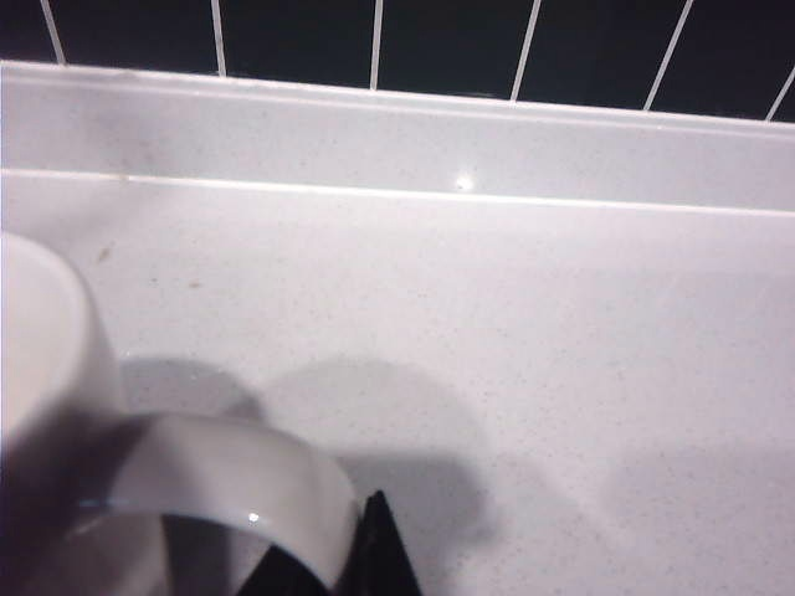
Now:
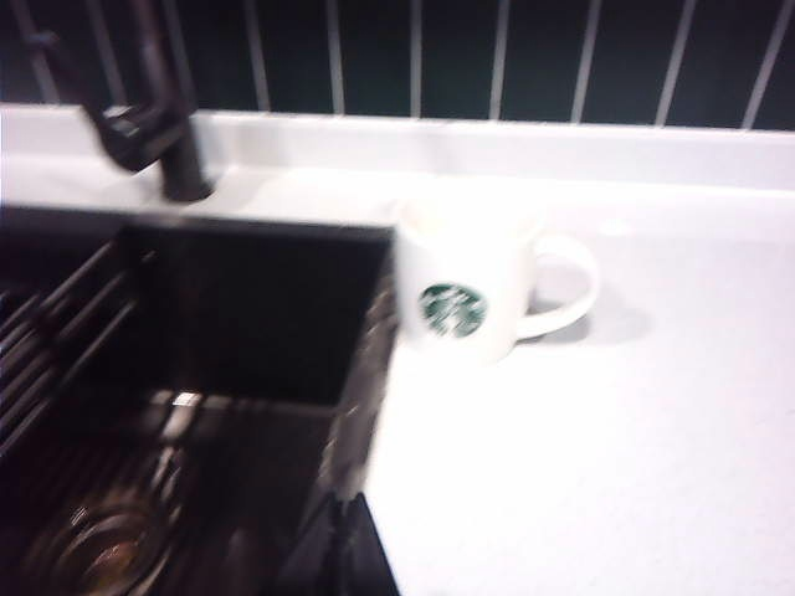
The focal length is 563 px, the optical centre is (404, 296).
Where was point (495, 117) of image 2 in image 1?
[221, 67]
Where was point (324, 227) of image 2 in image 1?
out of view
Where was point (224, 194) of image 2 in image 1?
out of view
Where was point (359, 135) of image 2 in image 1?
out of view
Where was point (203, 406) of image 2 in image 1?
out of view
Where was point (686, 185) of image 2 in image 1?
[554, 195]
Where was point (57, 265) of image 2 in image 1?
out of view
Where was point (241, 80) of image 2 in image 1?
out of view
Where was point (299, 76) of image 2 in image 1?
out of view
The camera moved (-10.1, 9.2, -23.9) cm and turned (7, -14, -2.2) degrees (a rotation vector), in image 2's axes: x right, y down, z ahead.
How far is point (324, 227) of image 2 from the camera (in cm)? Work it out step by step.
In image 1: out of view, so can't triangulate
Estimated depth ≈ 49.4 cm
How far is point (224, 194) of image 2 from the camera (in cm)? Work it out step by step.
In image 1: out of view, so can't triangulate
Estimated depth ≈ 55.8 cm
